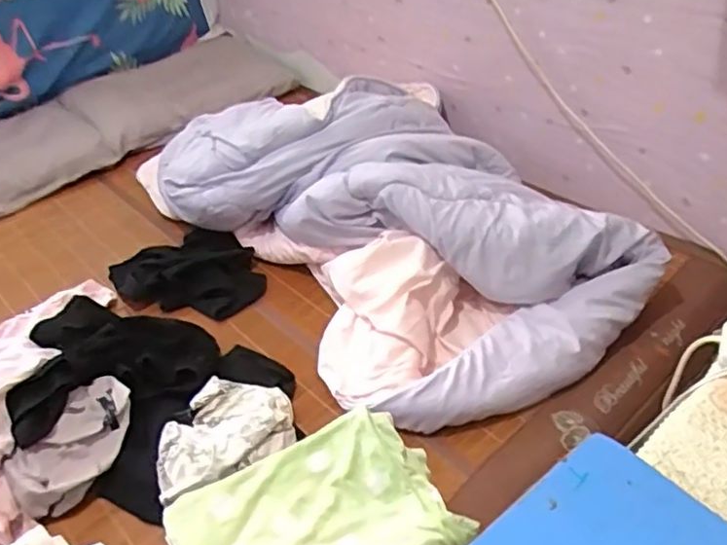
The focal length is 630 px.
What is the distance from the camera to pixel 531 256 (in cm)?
118.7

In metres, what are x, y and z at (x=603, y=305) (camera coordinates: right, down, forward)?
(0.438, 0.060, 1.159)

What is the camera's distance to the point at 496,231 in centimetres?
117.5

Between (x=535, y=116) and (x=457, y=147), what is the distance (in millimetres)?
279

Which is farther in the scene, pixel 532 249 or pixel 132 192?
pixel 132 192

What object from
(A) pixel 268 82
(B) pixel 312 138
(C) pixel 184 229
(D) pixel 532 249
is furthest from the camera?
(A) pixel 268 82

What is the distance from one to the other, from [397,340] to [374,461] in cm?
33.3

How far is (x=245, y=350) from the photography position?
4.167 feet

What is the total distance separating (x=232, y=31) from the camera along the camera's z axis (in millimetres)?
2254

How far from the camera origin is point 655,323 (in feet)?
4.101

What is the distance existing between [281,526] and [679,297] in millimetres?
946

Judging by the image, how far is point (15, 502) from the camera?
96.8cm

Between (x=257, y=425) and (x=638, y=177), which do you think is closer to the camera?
(x=257, y=425)

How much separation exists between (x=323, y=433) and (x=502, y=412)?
0.387 metres

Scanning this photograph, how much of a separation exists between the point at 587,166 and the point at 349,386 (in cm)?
76.4

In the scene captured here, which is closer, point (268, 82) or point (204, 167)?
point (204, 167)

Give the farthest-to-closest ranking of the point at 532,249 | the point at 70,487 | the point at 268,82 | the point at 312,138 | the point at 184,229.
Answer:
1. the point at 268,82
2. the point at 184,229
3. the point at 312,138
4. the point at 532,249
5. the point at 70,487

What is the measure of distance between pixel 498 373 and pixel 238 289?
2.040 ft

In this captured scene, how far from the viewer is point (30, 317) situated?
4.499ft

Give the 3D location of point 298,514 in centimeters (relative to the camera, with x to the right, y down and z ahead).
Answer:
(-8.2, 30.6, 79.2)

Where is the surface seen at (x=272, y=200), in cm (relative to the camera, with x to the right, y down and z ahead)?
(-20.5, -16.2, 142.6)

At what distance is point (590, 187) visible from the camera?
1485 mm

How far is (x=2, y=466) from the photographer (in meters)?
0.985
